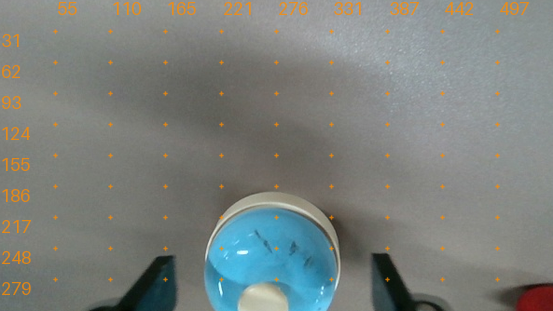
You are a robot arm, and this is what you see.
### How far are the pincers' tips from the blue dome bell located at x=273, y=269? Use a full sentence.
The blue dome bell located at x=273, y=269 sits 27 mm from the gripper's fingertips.

